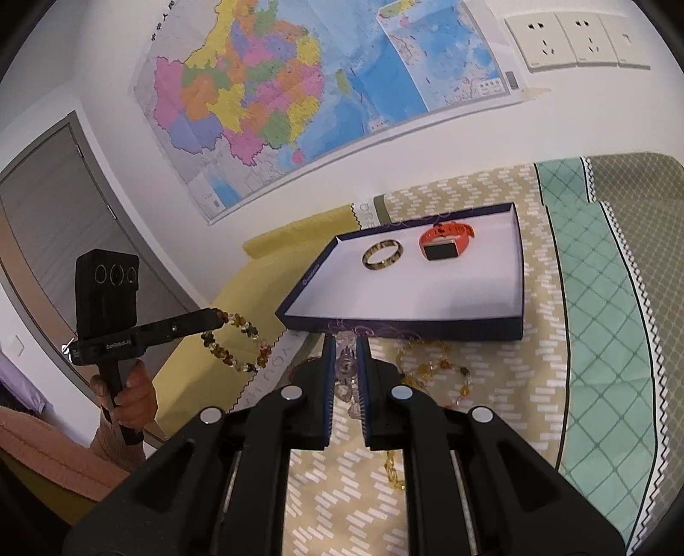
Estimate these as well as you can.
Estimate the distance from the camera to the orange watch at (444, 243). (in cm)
About 29.5 centimeters from the camera.

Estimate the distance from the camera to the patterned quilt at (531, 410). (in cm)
About 13.2 centimeters from the camera.

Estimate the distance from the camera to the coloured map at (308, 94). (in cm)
About 39.0 centimeters from the camera.

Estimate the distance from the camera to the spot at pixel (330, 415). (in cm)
About 7.5 centimeters from the camera.

